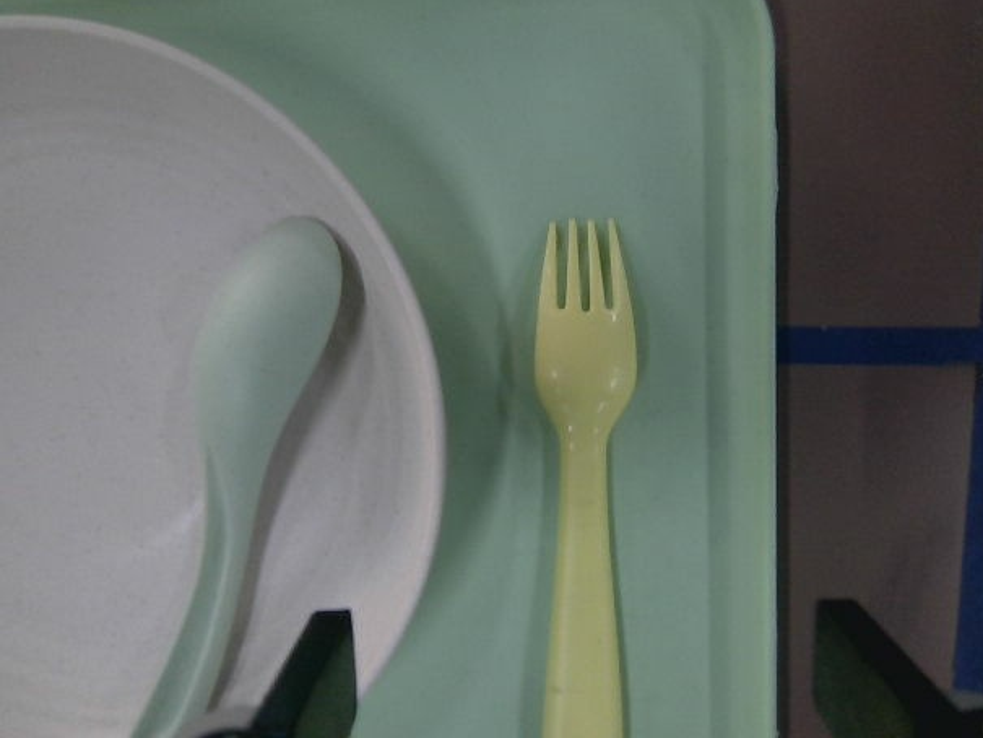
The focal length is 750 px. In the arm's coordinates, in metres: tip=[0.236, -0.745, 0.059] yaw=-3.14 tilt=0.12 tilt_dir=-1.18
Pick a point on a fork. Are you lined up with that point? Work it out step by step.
Fork: at (582, 343)
Going straight down, the gripper lands at: (576, 567)
Gap right in the picture ≈ 0.003 m
Gap up in the picture ≈ 0.060 m
Picture right, in the arm's axes = (cos(yaw), sin(yaw)) = (cos(-3.14), sin(-3.14)) = (-1.000, -0.002)
Picture up, in the arm's axes = (-sin(yaw), cos(yaw)) = (0.002, -1.000)
Move = gap right × picture right + gap up × picture up = 0.003 × (-1.000, -0.002) + 0.060 × (0.002, -1.000) = (-0.003, -0.060) m
Goal = tip + move = (0.236, -0.745) + (-0.003, -0.060) = (0.233, -0.805) m
Distance to move = √((-0.003)² + (-0.060)²) = 0.060 m
Lined up (within 0.02 m)? 0.060 ≥ 0.02, so no
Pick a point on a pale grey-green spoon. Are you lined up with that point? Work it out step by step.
Pale grey-green spoon: at (268, 322)
Going straight down, the gripper lands at: (576, 567)
Gap right in the picture ≈ -0.078 m
Gap up in the picture ≈ 0.067 m
Picture right, in the arm's axes = (cos(yaw), sin(yaw)) = (cos(-3.14), sin(-3.14)) = (-1.000, -0.002)
Picture up, in the arm's axes = (-sin(yaw), cos(yaw)) = (0.002, -1.000)
Move = gap right × picture right + gap up × picture up = -0.078 × (-1.000, -0.002) + 0.067 × (0.002, -1.000) = (0.078, -0.067) m
Goal = tip + move = (0.236, -0.745) + (0.078, -0.067) = (0.314, -0.812) m
Distance to move = √(0.078² + (-0.067)²) = 0.103 m
Lined up (within 0.02 m)? 0.103 ≥ 0.02, so no
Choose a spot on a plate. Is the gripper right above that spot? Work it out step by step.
Plate: at (147, 164)
Going straight down, the gripper lands at: (576, 567)
Gap right in the picture ≈ -0.111 m
Gap up in the picture ≈ 0.109 m
Picture right, in the arm's axes = (cos(yaw), sin(yaw)) = (cos(-3.14), sin(-3.14)) = (-1.000, -0.002)
Picture up, in the arm's axes = (-sin(yaw), cos(yaw)) = (0.002, -1.000)
Move = gap right × picture right + gap up × picture up = -0.111 × (-1.000, -0.002) + 0.109 × (0.002, -1.000) = (0.111, -0.109) m
Goal = tip + move = (0.236, -0.745) + (0.111, -0.109) = (0.347, -0.854) m
Distance to move = √(0.111² + (-0.109)²) = 0.156 m
Lined up (within 0.02 m)? 0.156 ≥ 0.02, so no
